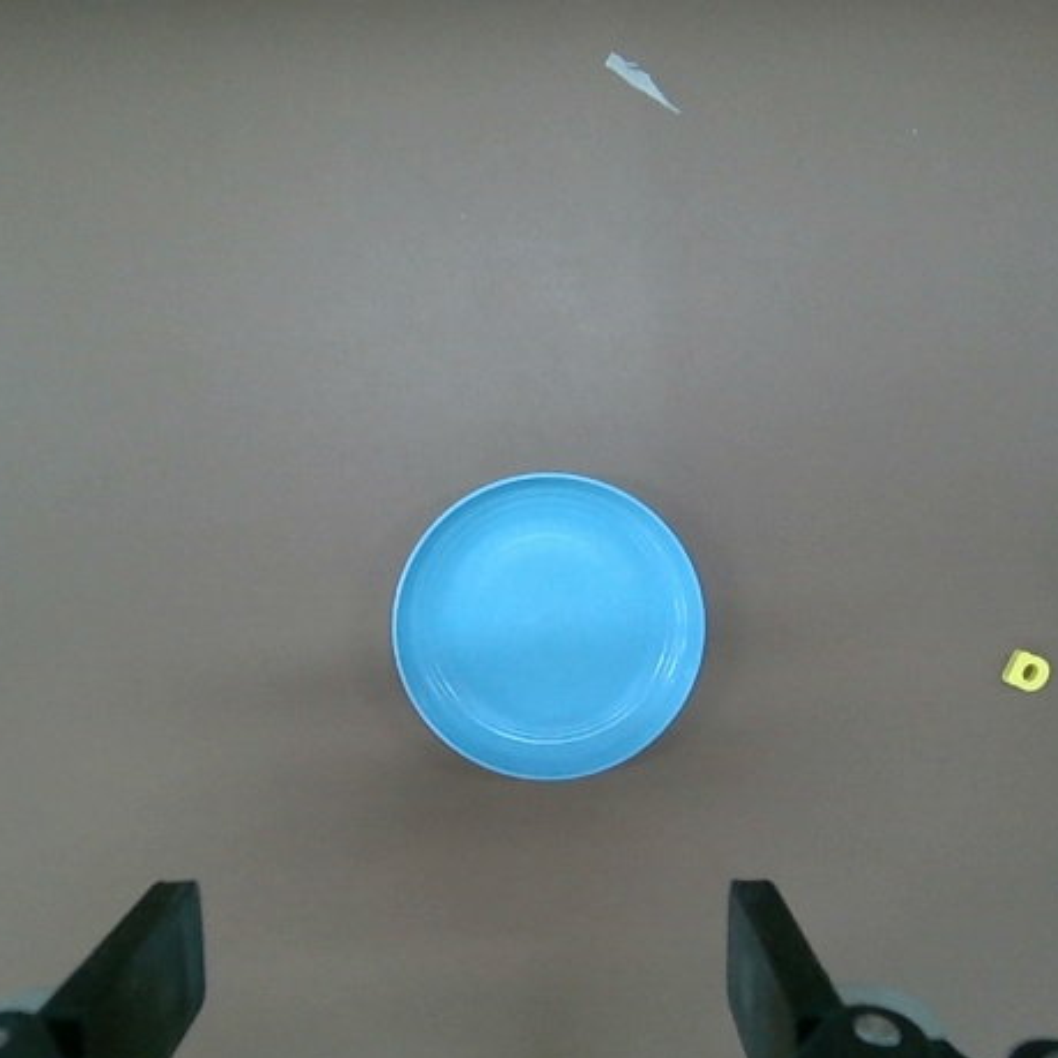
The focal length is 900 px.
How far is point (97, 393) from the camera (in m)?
0.572
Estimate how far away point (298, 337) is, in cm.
56.8
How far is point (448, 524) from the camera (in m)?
0.563
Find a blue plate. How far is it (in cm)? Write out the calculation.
Pixel: (549, 611)
Opposite edges: (393, 625), (704, 625)
Size in pixels = 704 − 393 = 311 px
Real size ≈ 19.7 cm
Depth = focal length × real size ÷ size in pixels = 900 × 19.7 ÷ 311 = 57.0 cm
